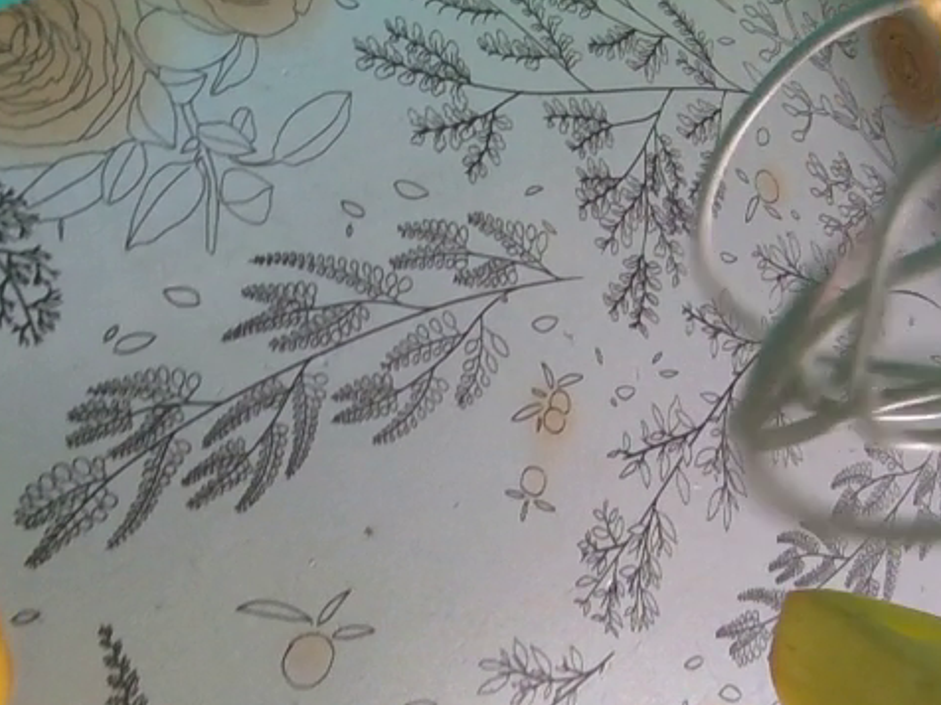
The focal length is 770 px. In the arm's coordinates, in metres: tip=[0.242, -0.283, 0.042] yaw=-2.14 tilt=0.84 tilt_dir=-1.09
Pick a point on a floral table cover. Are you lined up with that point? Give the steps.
Floral table cover: at (222, 311)
Going straight down, the gripper lands at: (301, 622)
Error right in the picture ≈ -0.014 m
Error up in the picture ≈ 0.047 m
Picture right, in the arm's axes = (cos(yaw), sin(yaw)) = (cos(-2.14), sin(-2.14)) = (-0.539, -0.842)
Picture up, in the arm's axes = (-sin(yaw), cos(yaw)) = (0.842, -0.539)
Move = error right * picture right + error up * picture up = -0.014 * (-0.539, -0.842) + 0.047 * (0.842, -0.539) = (0.047, -0.014) m
Goal = tip + move = (0.242, -0.283) + (0.047, -0.014) = (0.289, -0.297) m
Distance to move = sqrt(0.047^2 + (-0.014)^2) = 0.049 m
Lined up (within 0.02 m)? 0.049 >= 0.02, so no
